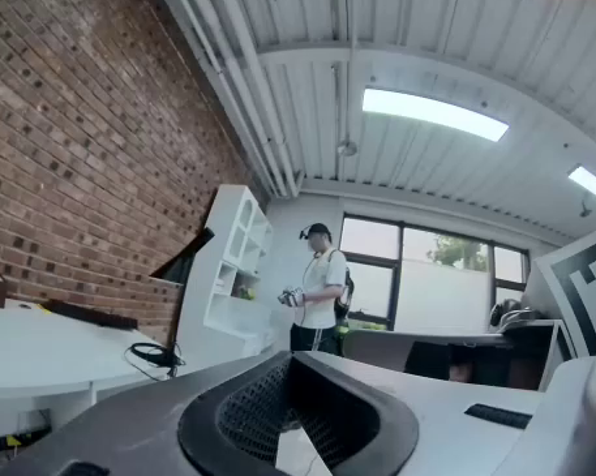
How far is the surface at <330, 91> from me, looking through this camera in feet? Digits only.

5.4

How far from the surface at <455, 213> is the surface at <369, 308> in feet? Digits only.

6.2

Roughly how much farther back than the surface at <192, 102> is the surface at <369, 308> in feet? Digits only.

4.5

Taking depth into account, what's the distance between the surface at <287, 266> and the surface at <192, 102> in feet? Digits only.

6.7

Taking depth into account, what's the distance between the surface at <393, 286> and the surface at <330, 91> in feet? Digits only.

8.2

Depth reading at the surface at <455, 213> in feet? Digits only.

8.2

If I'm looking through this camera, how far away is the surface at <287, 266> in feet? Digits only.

8.4

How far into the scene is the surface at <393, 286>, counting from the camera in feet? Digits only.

8.6

